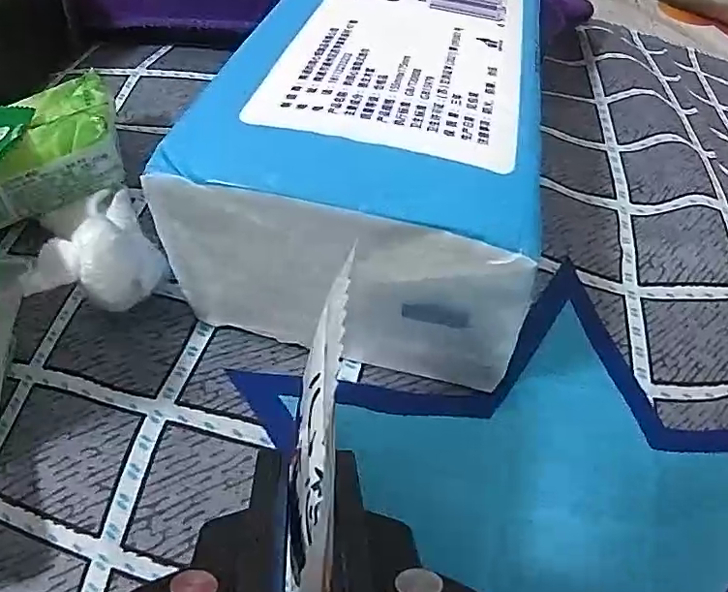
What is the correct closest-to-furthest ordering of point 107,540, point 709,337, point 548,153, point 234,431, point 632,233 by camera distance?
point 107,540 → point 234,431 → point 709,337 → point 632,233 → point 548,153

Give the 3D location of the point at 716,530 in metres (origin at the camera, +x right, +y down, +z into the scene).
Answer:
(0.092, 0.058, 0.125)

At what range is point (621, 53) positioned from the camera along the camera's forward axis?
0.931 feet

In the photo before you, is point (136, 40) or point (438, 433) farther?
point (136, 40)

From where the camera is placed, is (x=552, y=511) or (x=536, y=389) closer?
(x=552, y=511)

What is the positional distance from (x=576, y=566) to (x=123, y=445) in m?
0.12

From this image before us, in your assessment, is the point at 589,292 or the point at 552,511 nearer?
the point at 552,511

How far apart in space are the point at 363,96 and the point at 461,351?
0.217 feet

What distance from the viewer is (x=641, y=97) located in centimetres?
24.9

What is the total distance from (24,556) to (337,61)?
0.15 m

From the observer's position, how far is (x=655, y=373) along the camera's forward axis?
0.16m

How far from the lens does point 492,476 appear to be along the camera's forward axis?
5.49 inches

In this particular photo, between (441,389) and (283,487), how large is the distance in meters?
0.06

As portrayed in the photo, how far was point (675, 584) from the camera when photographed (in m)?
0.12

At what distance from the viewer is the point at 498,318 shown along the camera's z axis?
0.13 m

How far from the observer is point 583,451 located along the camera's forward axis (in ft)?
0.47

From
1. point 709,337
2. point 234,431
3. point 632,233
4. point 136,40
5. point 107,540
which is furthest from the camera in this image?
point 136,40

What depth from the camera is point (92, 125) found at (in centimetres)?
17.4

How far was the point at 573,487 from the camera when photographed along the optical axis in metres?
0.14

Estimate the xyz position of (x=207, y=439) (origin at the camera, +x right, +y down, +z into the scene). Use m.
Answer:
(-0.038, 0.035, 0.140)

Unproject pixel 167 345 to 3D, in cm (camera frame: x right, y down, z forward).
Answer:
(-5.4, 1.3, 15.7)

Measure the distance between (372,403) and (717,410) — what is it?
0.10 meters
